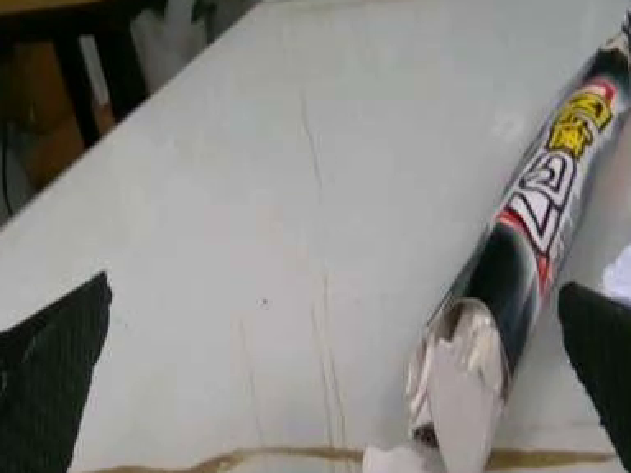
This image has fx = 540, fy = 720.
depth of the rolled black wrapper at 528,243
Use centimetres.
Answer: 15.3 centimetres, roughly.
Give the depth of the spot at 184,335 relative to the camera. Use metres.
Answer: Maybe 0.195 metres.
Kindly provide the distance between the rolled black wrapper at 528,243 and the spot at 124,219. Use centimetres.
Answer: Straight line: 19.1 centimetres.
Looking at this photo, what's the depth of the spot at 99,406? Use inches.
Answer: Maybe 6.9 inches.
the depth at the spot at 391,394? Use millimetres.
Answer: Depth: 162 millimetres.
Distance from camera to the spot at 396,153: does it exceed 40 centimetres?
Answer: No
